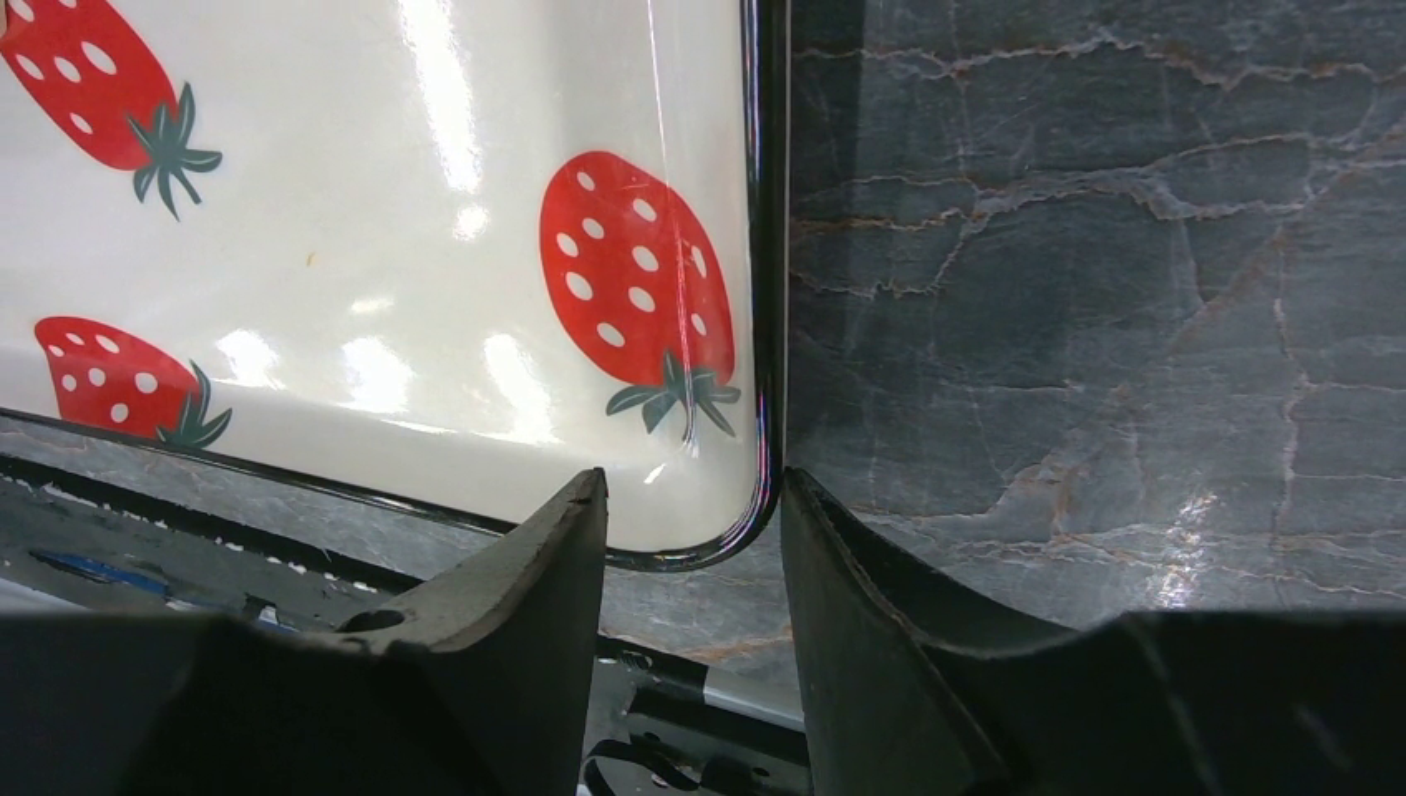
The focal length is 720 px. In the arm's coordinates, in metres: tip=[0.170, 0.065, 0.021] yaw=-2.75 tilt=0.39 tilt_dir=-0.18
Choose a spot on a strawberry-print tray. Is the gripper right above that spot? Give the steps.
Strawberry-print tray: at (393, 224)
Spot straight below the gripper: (708, 453)
Error right in the picture ≈ -0.073 m
Error up in the picture ≈ 0.042 m
Picture right, in the arm's axes = (cos(yaw), sin(yaw)) = (cos(-2.75), sin(-2.75)) = (-0.924, -0.382)
Picture up, in the arm's axes = (-sin(yaw), cos(yaw)) = (0.382, -0.924)
Move = error right × picture right + error up × picture up = -0.073 × (-0.924, -0.382) + 0.042 × (0.382, -0.924) = (0.083, -0.011) m
New position = tip + move = (0.170, 0.065) + (0.083, -0.011) = (0.253, 0.054) m
Length of the move = √(0.083² + (-0.011)²) = 0.084 m
Lined up (within 0.02 m)? 0.084 ≥ 0.02, so no
